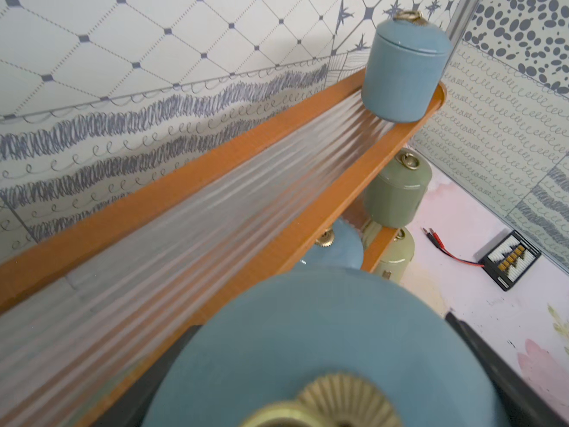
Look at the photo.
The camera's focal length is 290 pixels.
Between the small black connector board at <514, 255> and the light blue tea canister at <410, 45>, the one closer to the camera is the light blue tea canister.
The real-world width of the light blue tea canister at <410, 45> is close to 2.8 inches.
